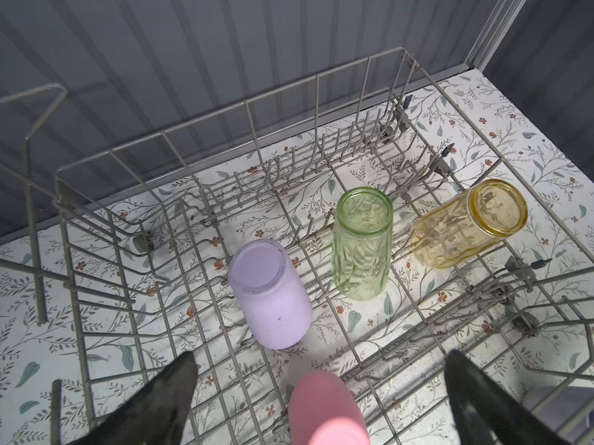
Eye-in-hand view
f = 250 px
Operator: If arms enter from the left and right edges of the photo and the nearer arm always does the grasp, should the left arm take the dish rack at (152, 289)?
Robot: Yes
Operator: Were the dish rack at (152, 289) exchanged with an item placed at the very middle of the picture, in which direction, left or right, would the item be carried?
Robot: Left
